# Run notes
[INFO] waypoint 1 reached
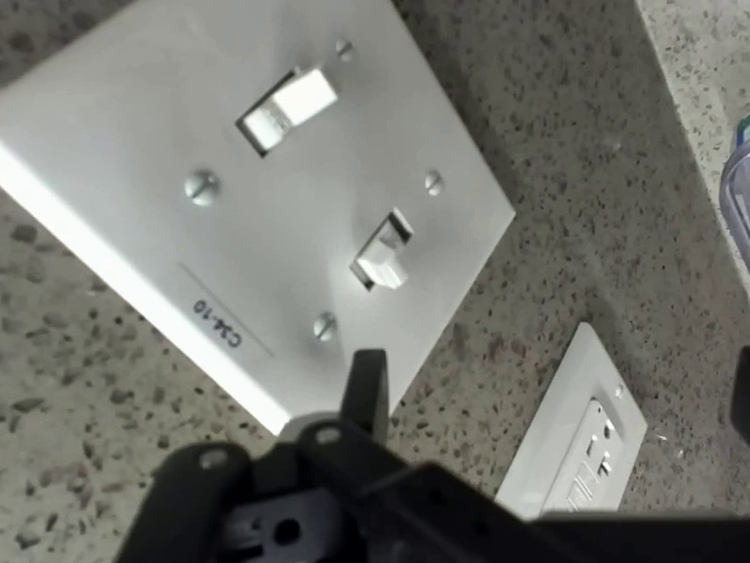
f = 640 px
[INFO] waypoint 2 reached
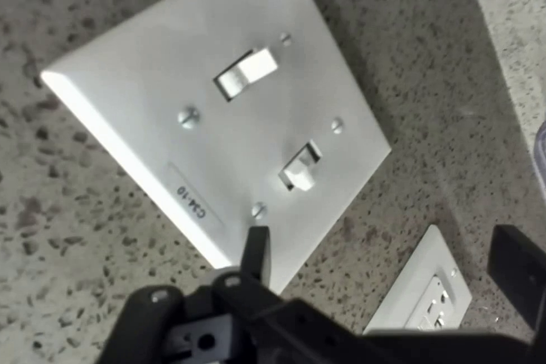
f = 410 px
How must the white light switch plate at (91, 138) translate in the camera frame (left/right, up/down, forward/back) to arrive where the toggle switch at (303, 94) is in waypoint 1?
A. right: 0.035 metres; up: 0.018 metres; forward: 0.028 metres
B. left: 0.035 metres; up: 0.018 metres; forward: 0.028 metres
A.
